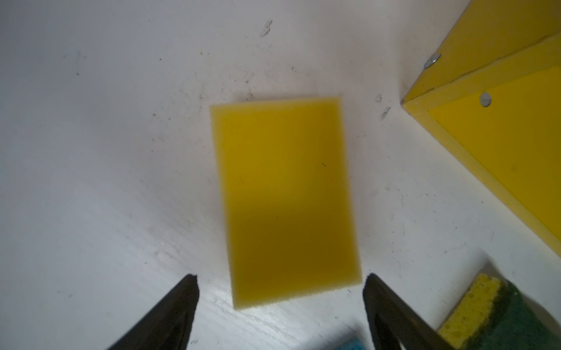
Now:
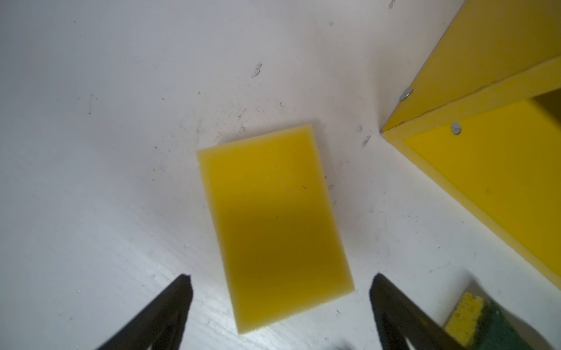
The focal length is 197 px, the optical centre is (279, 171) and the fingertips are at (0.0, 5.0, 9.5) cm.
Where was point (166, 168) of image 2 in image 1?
[166, 138]
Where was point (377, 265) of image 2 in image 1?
[391, 245]
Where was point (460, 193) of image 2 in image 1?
[483, 171]
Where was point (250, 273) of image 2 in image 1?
[256, 255]
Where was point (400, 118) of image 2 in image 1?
[424, 86]
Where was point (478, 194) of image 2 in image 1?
[503, 173]
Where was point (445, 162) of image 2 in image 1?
[470, 137]
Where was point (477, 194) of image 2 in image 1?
[502, 173]
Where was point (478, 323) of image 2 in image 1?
[494, 304]
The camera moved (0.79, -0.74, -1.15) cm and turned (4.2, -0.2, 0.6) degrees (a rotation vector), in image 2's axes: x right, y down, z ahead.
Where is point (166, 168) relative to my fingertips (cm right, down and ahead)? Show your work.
Match in image 1: (166, 138)
Lens distortion: small, but non-square pixels can throw off triangulation
Estimated depth ≈ 13.6 cm
Right of the camera = (x − centre x) × depth / focal length = (166 − 279) × 13.6 / 197 = -7.8 cm
Down from the camera = (y − centre y) × depth / focal length = (168 − 171) × 13.6 / 197 = -0.2 cm
From the fingertips = (right, down, depth) − fingertips = (-7.8, -0.2, 13.6) − (0.0, 5.0, 9.5) = (-7.8, -5.2, 4.1) cm
Between the fingers? no
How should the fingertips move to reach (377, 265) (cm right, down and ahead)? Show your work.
Match in image 1: (391, 245)
Lens distortion: small
Corrected for the turn = (391, 245) rotated by (-4.2, 0.2, -0.6) degrees = (396, 261)
Disparity in x = 396 − 377 = 19 px
Pixels from centre = 396 − 279 = 117 px
Depth = (focal length × move right − pixels from centre × move ahead) / disparity = (197 × 0.79 − 117 × (-1.15)) / 19 = (155.63 − (-134.55)) / 19 = 290.18 / 19 = 15.3 cm
Right of the camera ≈ 7.6 cm
Down from the camera ≈ 6.9 cm
From the fingertips = (right, down, depth) − fingertips = (7.6, 6.9, 15.3) − (0.0, 5.0, 9.5) = (7.6, 1.9, 5.8) cm
Between the fingers? no
